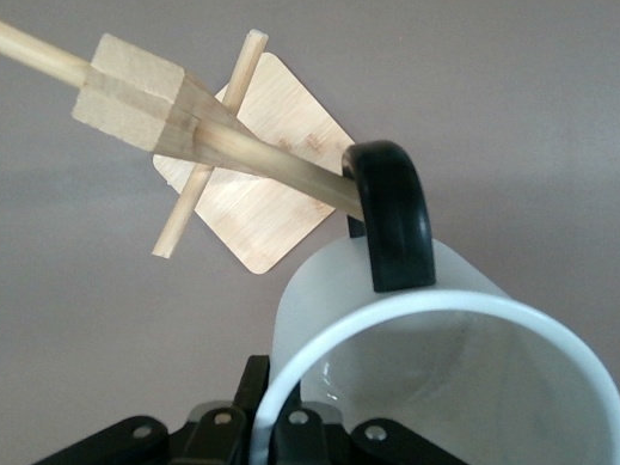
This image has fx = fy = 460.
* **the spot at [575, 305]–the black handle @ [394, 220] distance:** 17.5 inches.
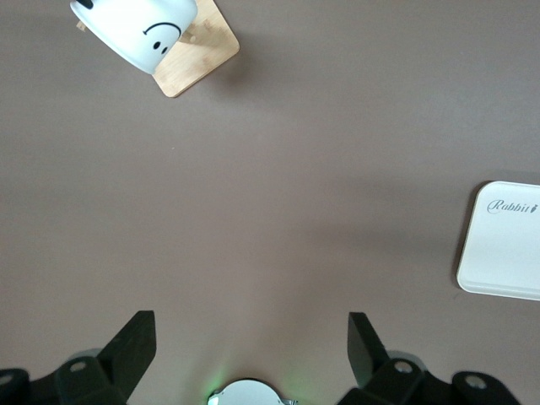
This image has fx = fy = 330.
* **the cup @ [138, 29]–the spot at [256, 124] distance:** 12.2 inches.
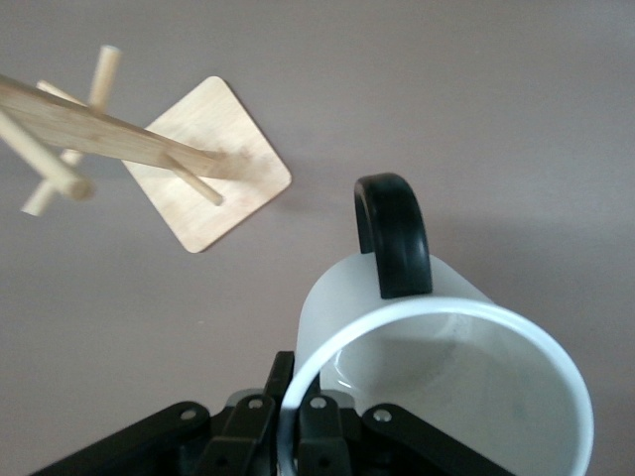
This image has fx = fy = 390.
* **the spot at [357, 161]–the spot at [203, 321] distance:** 11.1 inches.
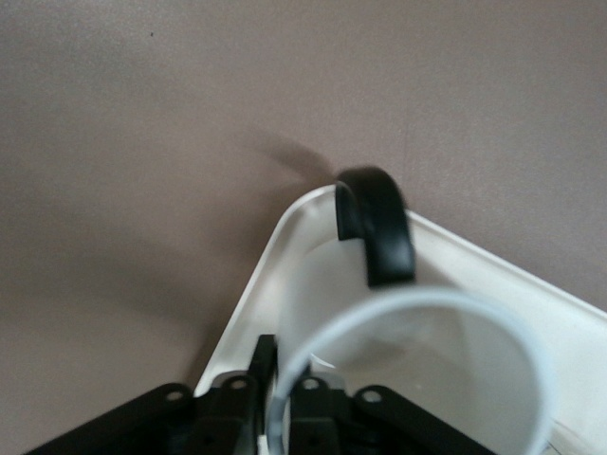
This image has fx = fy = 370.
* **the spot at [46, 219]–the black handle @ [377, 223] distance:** 6.1 inches.
